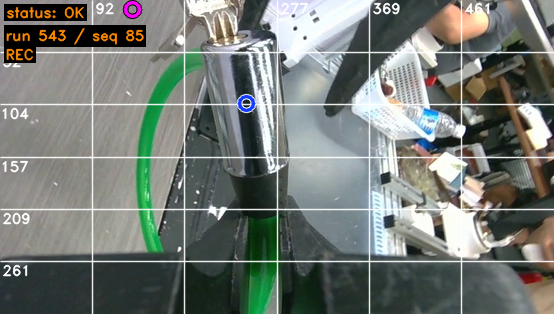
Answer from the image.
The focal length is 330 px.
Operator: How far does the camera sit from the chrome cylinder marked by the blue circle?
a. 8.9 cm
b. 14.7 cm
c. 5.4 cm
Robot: a
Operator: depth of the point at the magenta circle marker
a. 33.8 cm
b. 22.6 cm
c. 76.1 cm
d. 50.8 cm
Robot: d
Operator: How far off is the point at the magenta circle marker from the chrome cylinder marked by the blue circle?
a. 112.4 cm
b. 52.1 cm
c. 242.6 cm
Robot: b
